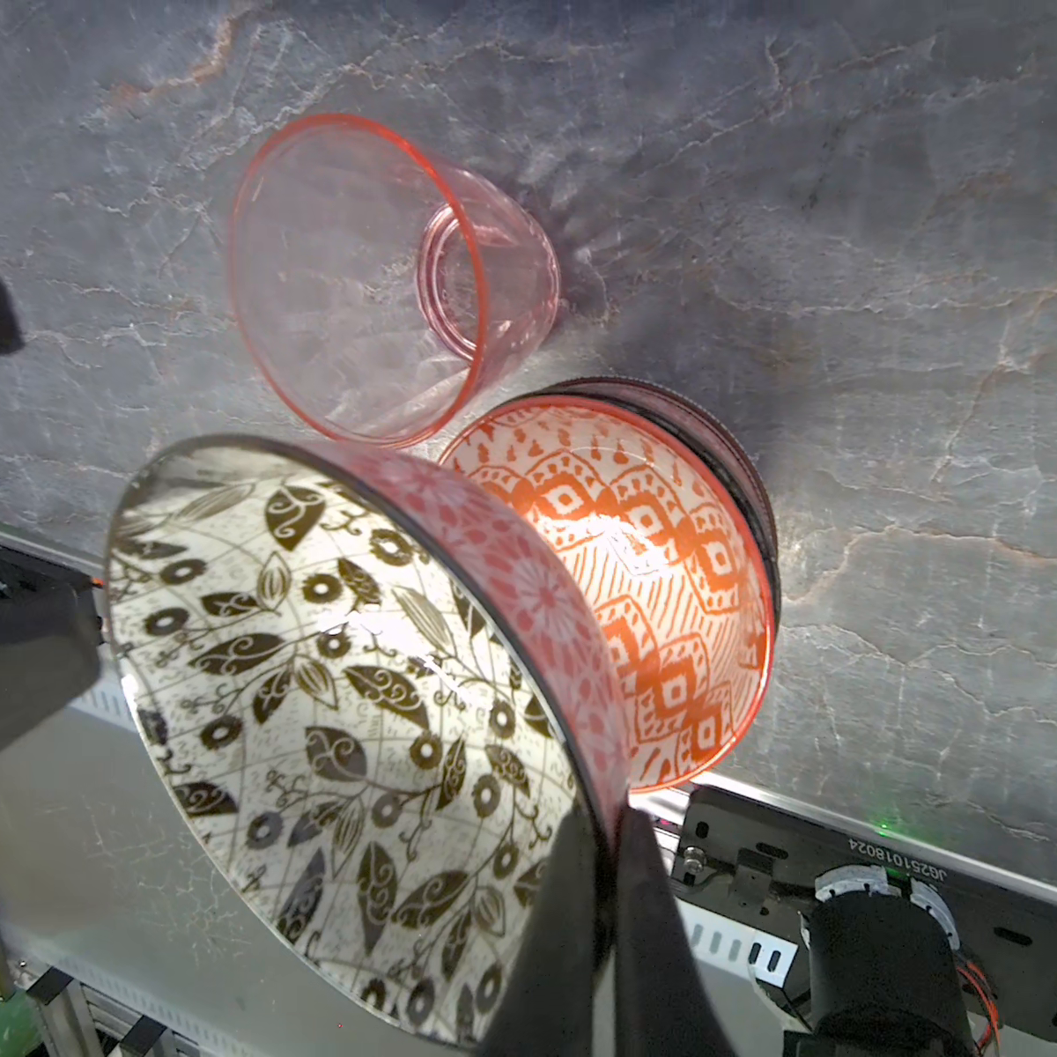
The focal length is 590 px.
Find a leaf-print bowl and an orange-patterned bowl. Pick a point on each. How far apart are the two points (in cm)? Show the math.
Leaf-print bowl: at (363, 651), depth ≈ 15.7 cm
Orange-patterned bowl: at (598, 464), depth ≈ 15.0 cm
Difference across the image ≈ 7.8 cm
Depth difference = 15.7 - 15.0 = 0.7 cm
Distance = sqrt(difference across the image^2 + depth difference^2) = sqrt(7.8^2 + 0.7^2) = 7.8 cm
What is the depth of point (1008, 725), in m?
0.248
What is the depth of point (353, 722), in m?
0.158
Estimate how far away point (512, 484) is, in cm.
15.5
